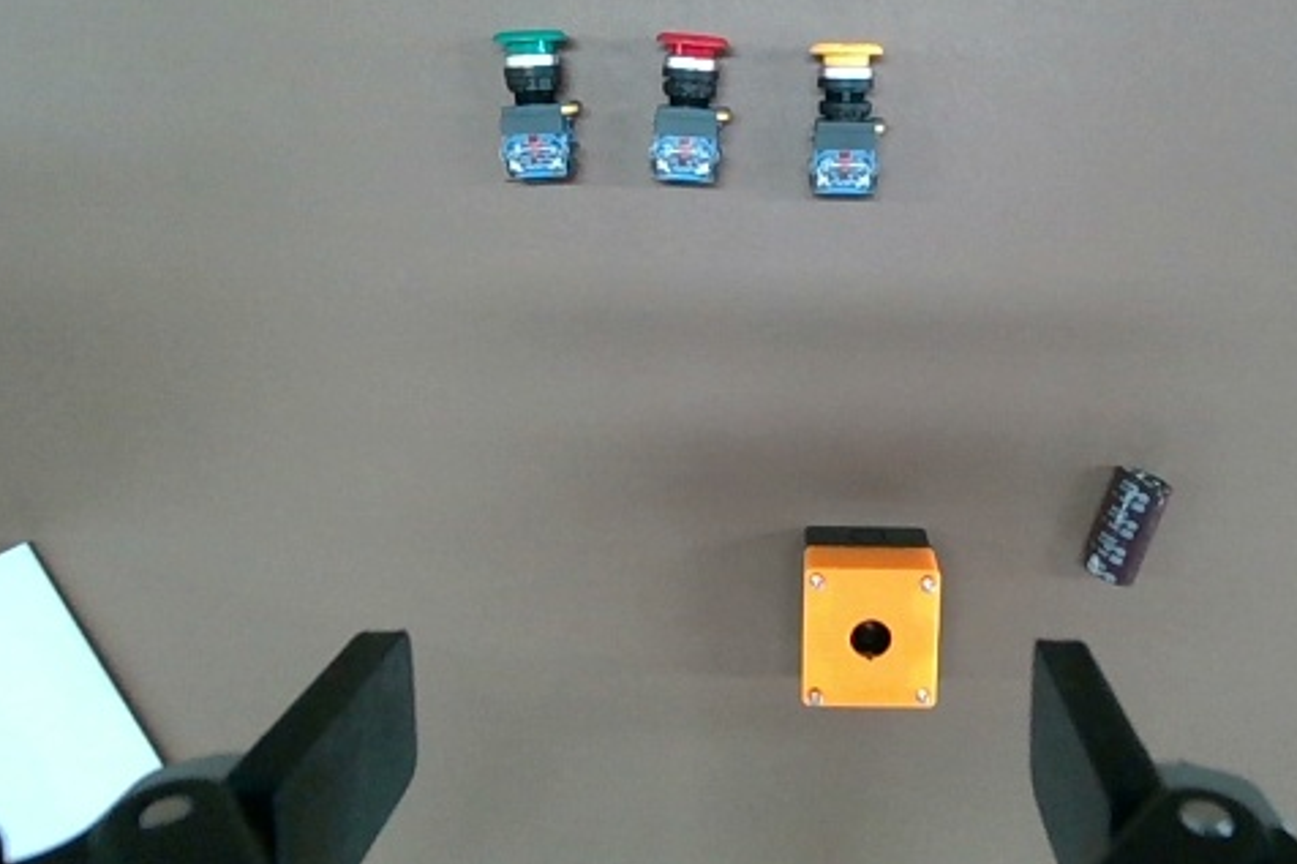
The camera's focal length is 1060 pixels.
**Question:** What's the depth to the orange box?
**Answer:** 55.6 cm.

**Question:** Confirm or deny: the orange box is wider than 10 cm.
**Answer:** Nope.

